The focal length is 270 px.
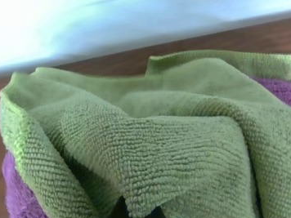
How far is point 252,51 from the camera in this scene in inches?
13.14

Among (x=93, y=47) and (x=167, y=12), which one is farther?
(x=93, y=47)

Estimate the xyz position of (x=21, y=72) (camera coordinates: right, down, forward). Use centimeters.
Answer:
(-16.0, -4.8, 33.8)

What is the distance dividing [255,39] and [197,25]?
0.075 metres

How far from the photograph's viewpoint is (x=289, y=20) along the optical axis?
35.2 centimetres

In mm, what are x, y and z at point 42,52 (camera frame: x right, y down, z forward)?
(-125, -69, 317)

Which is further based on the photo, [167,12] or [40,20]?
[167,12]

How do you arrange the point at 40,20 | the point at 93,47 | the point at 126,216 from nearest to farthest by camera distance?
the point at 126,216 < the point at 40,20 < the point at 93,47

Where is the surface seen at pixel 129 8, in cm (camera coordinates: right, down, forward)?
(-1.8, -11.0, 29.4)

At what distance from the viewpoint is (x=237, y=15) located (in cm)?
34.9

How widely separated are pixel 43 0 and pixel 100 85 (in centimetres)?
10.2

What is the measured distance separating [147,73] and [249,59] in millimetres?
111

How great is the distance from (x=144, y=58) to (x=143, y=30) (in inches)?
1.38

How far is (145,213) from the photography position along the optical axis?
7.6 cm

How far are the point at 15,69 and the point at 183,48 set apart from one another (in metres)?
0.212

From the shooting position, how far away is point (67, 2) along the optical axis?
0.868 ft

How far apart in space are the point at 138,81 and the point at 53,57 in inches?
4.61

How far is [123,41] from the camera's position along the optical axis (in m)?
0.339

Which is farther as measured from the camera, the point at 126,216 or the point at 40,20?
the point at 40,20

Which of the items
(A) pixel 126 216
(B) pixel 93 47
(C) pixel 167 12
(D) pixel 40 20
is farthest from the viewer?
(B) pixel 93 47

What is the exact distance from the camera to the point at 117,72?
0.319 metres

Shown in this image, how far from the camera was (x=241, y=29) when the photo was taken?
0.344m

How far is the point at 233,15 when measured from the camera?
1.140ft
